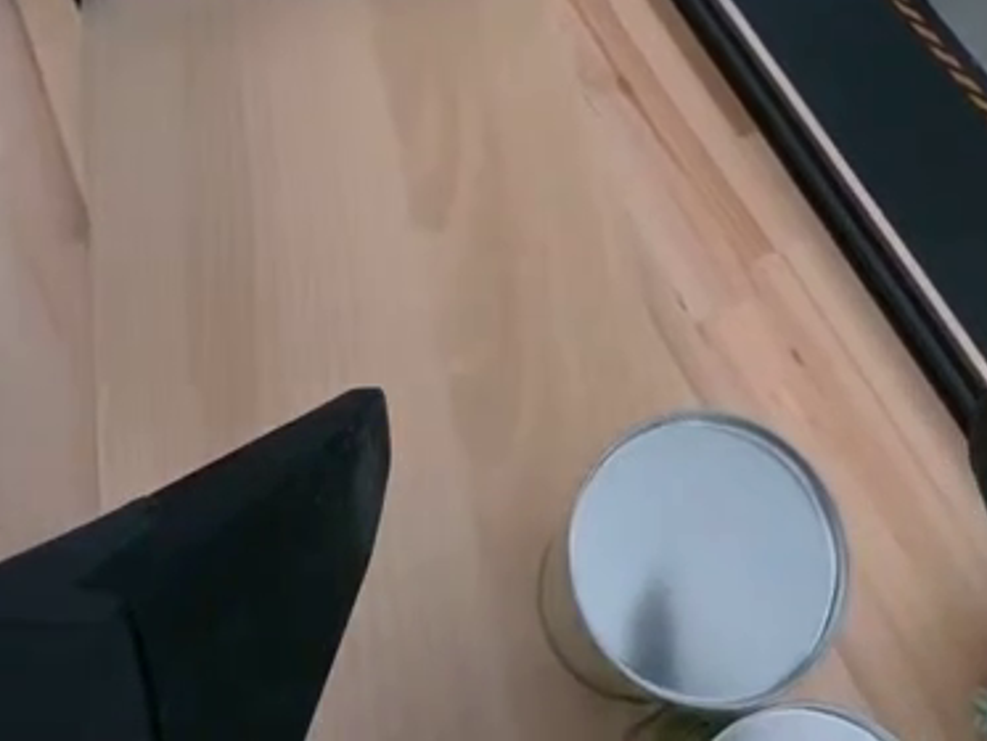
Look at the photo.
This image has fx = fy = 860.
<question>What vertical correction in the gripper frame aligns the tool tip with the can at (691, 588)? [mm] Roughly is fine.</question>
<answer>down: 83 mm</answer>
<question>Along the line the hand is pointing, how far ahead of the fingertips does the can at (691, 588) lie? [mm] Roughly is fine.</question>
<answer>roughly 65 mm</answer>
